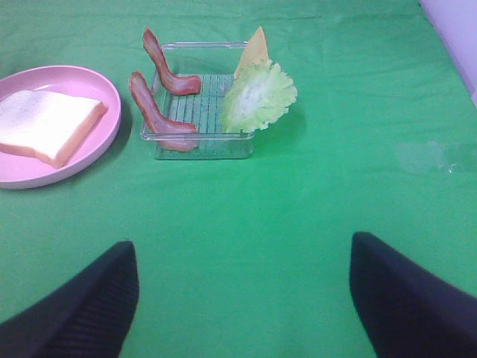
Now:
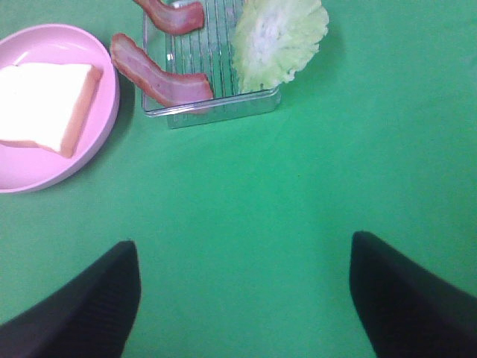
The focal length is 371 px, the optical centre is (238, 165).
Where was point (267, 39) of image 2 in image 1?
[250, 100]
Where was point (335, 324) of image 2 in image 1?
[278, 333]
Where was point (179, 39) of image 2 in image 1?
[178, 98]
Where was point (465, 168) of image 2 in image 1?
[392, 219]
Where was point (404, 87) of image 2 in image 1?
[349, 157]
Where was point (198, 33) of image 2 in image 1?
[193, 97]
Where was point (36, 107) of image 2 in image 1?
[43, 122]
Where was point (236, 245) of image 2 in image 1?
[198, 257]
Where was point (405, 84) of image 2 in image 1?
[350, 155]
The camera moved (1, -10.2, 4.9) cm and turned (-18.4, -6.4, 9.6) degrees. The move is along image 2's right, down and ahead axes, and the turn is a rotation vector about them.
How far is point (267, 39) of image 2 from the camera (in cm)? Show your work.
Match in image 1: (250, 100)
Lens distortion: small
With the camera's turn undone = (250, 100) rotated by (18.4, 6.4, -9.6) degrees = (273, -41)
Shift in y = -41 − 39 = -80 px
Pixels from centre = -41 − 165 = -206 px
Depth = (focal length × move down − pixels from centre × move ahead) / shift = (371 × (-10.2) − (-206) × 4.9) / (-80) = (-3784.2 − (-1009.4)) / (-80) = -2774.8 / (-80) = 34.7 cm
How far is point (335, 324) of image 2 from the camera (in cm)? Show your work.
Match in image 1: (278, 333)
Lens distortion: small
With the camera's turn undone = (278, 333) rotated by (18.4, 6.4, -9.6) degrees = (332, 195)
Shift in y = 195 − 324 = -129 px
Pixels from centre = 195 − 165 = 30 px
Depth = (focal length × move down − pixels from centre × move ahead) / shift = (371 × (-10.2) − 30 × 4.9) / (-129) = (-3784.2 − 147) / (-129) = -3931.2 / (-129) = 30.5 cm
